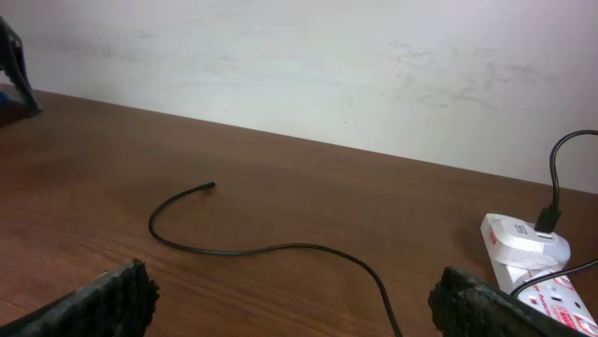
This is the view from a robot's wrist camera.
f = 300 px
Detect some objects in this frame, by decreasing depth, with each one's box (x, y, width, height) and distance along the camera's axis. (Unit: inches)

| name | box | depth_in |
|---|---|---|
| white power strip | [480, 214, 118, 122] | 12.5 |
| black cable | [534, 130, 64, 103] | 12.4 |
| black plastic part | [534, 205, 28, 28] | 12.4 |

